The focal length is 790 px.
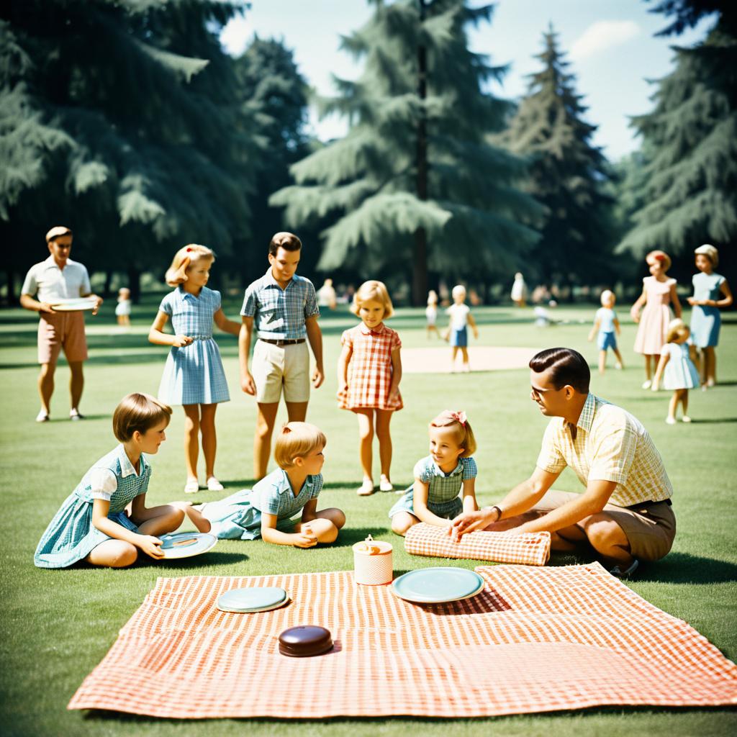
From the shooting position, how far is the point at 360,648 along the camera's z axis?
3238 mm

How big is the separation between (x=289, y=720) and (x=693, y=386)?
7366 millimetres

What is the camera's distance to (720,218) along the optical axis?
33.3m

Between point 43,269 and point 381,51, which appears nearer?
point 43,269

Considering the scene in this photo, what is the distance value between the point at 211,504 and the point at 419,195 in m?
36.9

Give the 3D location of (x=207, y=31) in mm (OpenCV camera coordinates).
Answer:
(-6150, -12891, 30078)

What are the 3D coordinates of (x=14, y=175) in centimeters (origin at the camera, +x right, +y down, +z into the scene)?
(-1078, -587, 2397)

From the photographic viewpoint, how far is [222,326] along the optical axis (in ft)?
21.6

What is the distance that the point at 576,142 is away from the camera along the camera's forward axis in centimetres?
5372

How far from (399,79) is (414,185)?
531cm

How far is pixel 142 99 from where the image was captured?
27.0 metres

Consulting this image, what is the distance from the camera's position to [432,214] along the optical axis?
37.4 metres

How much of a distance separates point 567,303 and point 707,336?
141 feet

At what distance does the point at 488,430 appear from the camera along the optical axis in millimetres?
8797

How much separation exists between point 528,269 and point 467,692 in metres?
45.1

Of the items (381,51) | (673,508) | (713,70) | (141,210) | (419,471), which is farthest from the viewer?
(381,51)

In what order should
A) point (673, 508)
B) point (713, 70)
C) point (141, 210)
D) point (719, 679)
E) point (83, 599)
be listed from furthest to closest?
point (713, 70) > point (141, 210) > point (673, 508) > point (83, 599) > point (719, 679)

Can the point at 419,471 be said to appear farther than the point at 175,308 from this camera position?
No

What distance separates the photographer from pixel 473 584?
12.1ft

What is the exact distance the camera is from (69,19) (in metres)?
26.5

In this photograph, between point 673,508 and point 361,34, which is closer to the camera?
point 673,508

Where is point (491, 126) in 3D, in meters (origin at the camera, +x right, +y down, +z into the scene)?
(6.26, -12.36, 40.16)

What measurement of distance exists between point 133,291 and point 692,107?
33.1 metres
